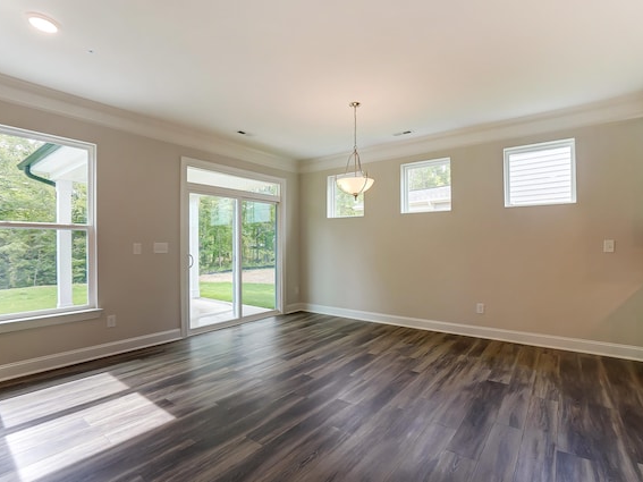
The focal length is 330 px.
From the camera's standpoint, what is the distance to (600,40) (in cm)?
241

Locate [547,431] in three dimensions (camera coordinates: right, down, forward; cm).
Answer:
(153, 129, 214)

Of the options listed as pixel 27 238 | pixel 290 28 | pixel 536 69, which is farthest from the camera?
pixel 27 238

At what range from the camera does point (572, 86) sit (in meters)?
3.15

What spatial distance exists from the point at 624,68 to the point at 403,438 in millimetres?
3653

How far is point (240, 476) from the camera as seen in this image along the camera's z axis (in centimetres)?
181

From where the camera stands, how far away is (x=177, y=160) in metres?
4.51

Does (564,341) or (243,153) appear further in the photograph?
(243,153)

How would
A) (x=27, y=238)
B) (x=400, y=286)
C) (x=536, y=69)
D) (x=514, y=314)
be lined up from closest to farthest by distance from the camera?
1. (x=536, y=69)
2. (x=27, y=238)
3. (x=514, y=314)
4. (x=400, y=286)

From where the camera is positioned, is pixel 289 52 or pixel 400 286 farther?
pixel 400 286

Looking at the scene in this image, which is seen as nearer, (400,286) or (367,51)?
(367,51)

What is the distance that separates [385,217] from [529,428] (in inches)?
138

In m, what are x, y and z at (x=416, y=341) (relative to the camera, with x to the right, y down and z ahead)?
(1.25, 1.32, 4.22)

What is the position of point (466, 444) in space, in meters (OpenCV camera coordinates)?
(0.93, 1.29, 2.04)

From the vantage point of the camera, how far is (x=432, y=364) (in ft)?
11.2

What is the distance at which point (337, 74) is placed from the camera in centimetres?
301

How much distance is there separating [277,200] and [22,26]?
12.5 ft

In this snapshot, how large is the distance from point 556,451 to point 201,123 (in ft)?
15.6

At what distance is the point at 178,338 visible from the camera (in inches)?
177

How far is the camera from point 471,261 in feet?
14.5

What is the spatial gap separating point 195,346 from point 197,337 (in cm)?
44

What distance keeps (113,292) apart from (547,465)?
4.30 metres

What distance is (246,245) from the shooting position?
5.45 meters
